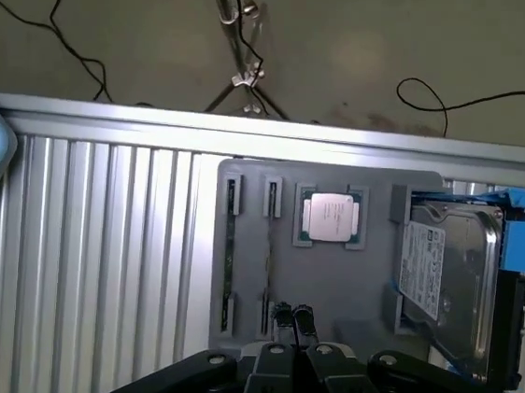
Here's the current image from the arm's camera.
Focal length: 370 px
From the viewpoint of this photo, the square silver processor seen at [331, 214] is 12.7 inches away.
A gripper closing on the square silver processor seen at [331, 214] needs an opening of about 1.9 inches.
